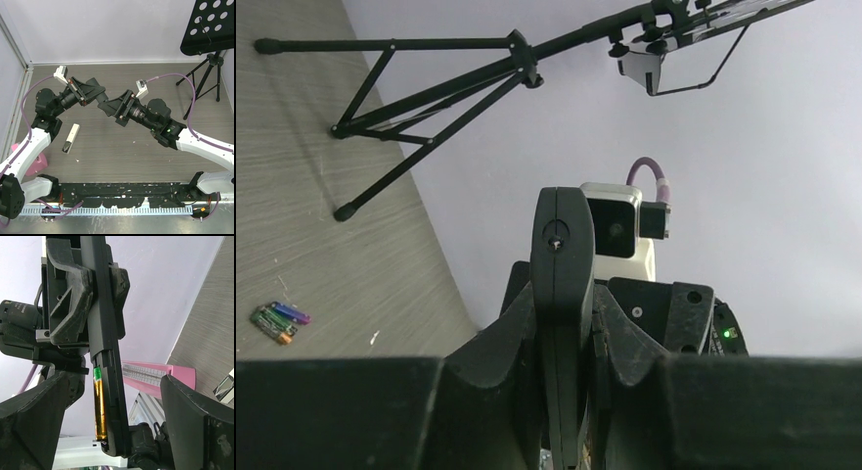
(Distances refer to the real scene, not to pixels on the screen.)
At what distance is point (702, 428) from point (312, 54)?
75.5 centimetres

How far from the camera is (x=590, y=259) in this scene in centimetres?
8.9

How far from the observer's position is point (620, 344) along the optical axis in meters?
0.086

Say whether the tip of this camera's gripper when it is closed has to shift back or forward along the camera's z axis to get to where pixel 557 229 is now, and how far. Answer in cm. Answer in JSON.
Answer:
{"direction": "back", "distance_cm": 5.5}

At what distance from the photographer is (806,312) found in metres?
0.816

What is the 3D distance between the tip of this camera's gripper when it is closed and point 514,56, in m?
0.468

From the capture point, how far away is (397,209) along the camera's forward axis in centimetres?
73.1

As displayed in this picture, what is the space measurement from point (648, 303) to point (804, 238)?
70.0 cm

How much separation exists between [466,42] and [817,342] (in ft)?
2.787

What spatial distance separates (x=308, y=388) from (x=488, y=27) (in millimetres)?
844

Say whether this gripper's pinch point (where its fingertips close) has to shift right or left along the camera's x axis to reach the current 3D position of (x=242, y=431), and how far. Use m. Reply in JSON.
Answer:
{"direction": "left", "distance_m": 0.027}

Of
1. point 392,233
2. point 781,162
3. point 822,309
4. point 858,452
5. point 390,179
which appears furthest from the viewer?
point 822,309

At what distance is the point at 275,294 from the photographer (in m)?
0.450

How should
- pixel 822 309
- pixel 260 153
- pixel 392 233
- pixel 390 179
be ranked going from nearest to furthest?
pixel 260 153
pixel 390 179
pixel 392 233
pixel 822 309

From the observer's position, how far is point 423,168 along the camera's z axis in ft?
2.739

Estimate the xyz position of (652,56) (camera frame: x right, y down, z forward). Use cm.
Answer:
(10.2, -17.3, 40.6)

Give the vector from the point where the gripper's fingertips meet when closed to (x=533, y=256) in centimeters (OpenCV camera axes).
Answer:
(-0.8, -1.4, -5.8)

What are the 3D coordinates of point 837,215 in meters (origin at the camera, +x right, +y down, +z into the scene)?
(0.547, -0.038, 0.768)

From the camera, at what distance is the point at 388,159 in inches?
29.55

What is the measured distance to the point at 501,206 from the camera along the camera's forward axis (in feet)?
2.748

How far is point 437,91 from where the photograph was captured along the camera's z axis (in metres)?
0.582

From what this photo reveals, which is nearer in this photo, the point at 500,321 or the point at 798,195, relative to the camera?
the point at 500,321

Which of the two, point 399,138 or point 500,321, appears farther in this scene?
point 399,138

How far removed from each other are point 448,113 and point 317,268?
384 mm

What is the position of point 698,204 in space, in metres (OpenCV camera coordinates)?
(0.286, -0.059, 0.795)

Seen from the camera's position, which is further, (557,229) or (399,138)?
(399,138)

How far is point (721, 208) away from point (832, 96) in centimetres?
27.4
